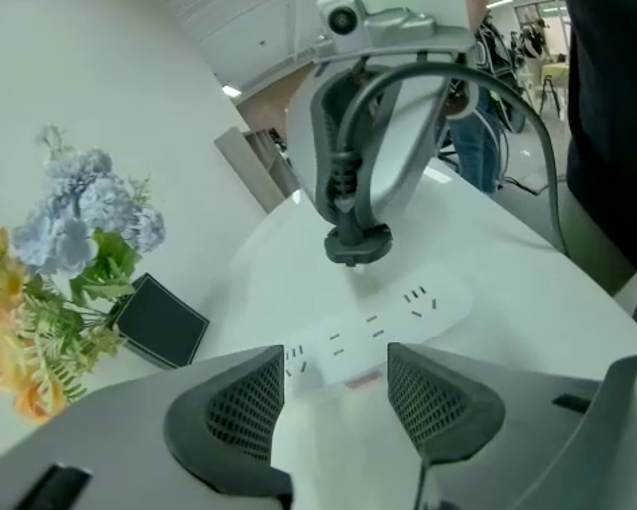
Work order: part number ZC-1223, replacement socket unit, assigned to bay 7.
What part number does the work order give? The work order gives the part number ZC-1223.
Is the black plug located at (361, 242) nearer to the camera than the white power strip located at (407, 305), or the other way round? The black plug
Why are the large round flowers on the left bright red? The large round flowers on the left are not bright red; they are pale blue.
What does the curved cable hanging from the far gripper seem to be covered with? Black rubber or plastic
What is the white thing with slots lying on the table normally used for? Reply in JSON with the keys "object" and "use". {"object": "power strip", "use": "supplying electricity to several plugged-in devices"}
